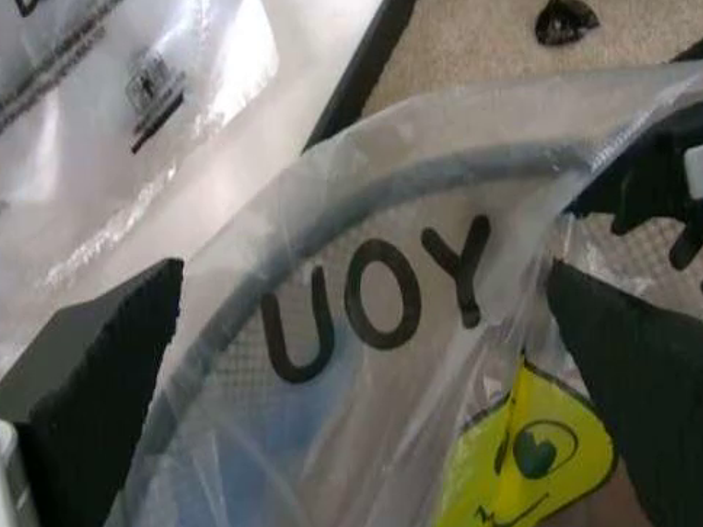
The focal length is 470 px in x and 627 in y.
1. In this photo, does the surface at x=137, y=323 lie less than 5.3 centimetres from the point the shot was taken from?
Nope
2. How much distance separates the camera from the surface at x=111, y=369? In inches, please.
3.6
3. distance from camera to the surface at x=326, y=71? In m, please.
0.506
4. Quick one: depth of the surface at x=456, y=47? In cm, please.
59.8
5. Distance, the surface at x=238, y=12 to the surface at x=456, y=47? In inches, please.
15.1
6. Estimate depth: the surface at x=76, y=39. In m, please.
0.219
